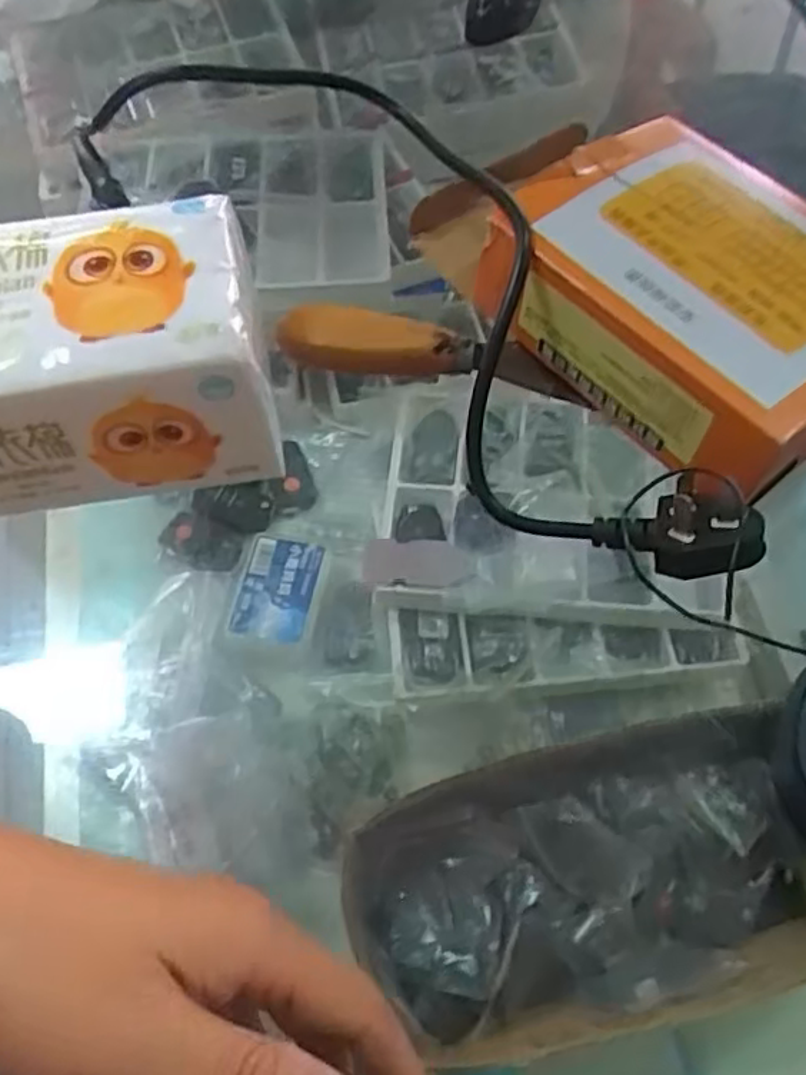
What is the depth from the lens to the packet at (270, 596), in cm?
61.8
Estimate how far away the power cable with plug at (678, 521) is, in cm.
33.4
